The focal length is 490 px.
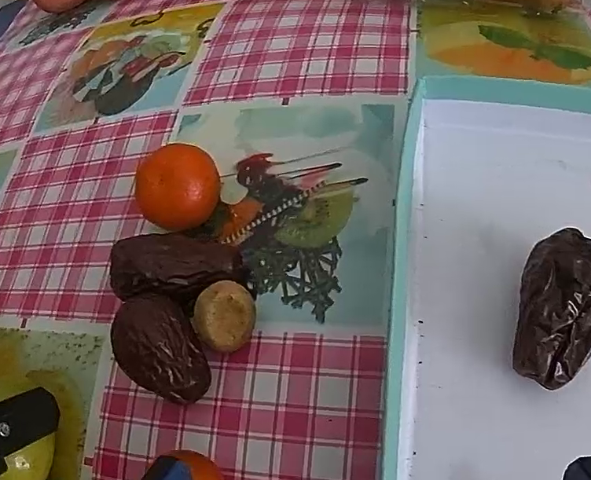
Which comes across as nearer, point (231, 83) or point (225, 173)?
point (225, 173)

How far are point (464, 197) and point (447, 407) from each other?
90mm

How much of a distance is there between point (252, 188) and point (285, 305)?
0.065 metres

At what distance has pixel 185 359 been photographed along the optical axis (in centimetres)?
17.1

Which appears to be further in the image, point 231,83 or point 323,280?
point 231,83

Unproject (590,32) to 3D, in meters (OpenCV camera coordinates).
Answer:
(0.181, -0.146, 0.251)

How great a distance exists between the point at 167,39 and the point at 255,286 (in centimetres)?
20.9

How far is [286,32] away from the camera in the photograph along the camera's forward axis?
11.21 inches

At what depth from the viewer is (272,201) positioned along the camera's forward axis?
0.738 ft

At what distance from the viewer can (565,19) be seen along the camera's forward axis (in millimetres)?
261

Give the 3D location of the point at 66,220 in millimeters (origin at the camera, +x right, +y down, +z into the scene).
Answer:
(-129, -16, 251)

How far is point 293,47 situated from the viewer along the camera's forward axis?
274 mm

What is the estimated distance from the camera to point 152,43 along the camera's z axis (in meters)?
0.314

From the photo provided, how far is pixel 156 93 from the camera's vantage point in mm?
281

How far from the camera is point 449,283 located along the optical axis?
0.180 meters

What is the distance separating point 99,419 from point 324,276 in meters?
0.117

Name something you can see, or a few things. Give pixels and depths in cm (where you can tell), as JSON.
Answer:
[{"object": "date", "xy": [564, 308], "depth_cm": 14.0}, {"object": "white tray", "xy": [404, 338]}]

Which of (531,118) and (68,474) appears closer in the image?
(68,474)
